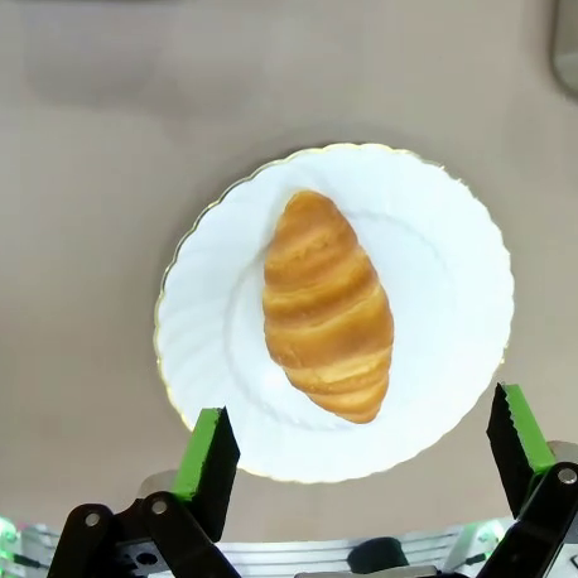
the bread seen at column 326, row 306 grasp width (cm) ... 6.6
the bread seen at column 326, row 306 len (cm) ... 12.0
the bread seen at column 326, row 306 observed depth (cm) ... 22.2
